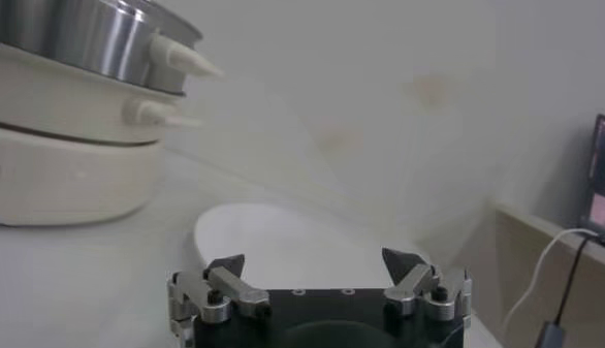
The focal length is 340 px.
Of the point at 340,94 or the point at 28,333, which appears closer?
the point at 28,333

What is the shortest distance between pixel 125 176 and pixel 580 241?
2.258ft

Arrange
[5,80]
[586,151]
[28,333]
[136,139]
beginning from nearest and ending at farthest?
[28,333], [5,80], [136,139], [586,151]

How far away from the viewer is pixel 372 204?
0.782 m

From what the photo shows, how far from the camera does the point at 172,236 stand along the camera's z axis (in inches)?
15.08

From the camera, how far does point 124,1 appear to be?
0.276m

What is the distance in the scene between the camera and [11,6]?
23.4 centimetres

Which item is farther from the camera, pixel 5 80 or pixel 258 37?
pixel 258 37

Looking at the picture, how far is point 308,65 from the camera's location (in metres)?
0.729

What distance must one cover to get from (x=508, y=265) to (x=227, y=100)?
2.337 feet

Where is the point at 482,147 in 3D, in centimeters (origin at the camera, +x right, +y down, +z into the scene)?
(41.1, -6.1, 77.5)

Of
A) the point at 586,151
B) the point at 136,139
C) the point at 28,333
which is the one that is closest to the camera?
the point at 28,333

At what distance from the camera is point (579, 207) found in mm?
699

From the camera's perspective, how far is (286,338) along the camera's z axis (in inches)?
5.15

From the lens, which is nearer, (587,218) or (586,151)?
(587,218)

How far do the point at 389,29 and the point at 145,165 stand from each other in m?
0.584

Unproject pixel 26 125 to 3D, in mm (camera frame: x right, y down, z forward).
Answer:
(-218, -38, 265)

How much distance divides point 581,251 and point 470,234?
0.947 feet

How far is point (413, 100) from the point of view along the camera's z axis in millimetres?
751

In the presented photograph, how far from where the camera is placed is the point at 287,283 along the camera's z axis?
1.214 feet

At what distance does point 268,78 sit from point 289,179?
0.221m

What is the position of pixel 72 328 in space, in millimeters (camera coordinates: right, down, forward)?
(-151, 102, 218)

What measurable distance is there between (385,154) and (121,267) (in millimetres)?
598
